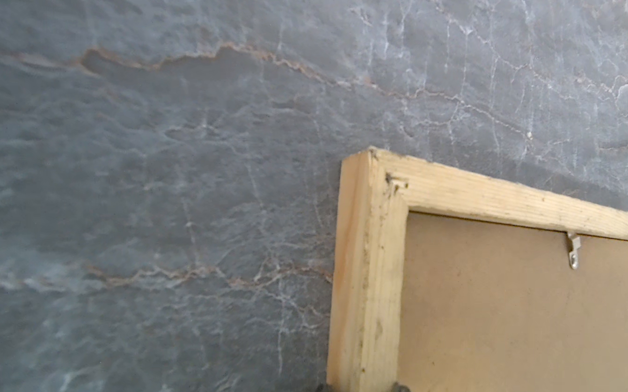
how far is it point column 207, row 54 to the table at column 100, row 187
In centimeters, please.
The distance is about 4 centimeters.
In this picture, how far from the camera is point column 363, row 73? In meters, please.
0.12 meters, roughly.
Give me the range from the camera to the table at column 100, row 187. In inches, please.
About 3 inches.
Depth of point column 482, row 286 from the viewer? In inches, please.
Around 5 inches.
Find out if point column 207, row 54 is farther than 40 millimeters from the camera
Yes.
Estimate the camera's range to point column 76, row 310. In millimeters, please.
That's 81 millimeters.
